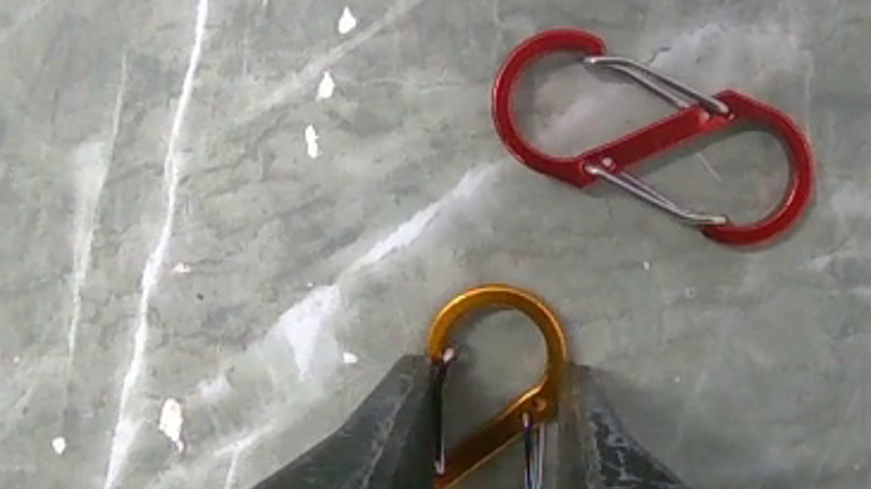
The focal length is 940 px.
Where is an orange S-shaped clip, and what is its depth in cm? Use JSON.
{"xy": [530, 411], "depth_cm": 15.4}
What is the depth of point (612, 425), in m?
0.12
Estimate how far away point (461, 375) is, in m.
0.15
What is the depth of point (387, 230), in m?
0.15
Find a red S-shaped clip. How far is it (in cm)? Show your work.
Pixel: (700, 115)
Edges: (497, 76), (807, 199)
Size in pixels = sqrt((807 - 497)**2 + (199 - 76)**2) = 334 px
Actual size ~ 5.1 cm
Distance = focal length * actual size / size in pixels = 940 * 5.1 / 334 = 14.4 cm
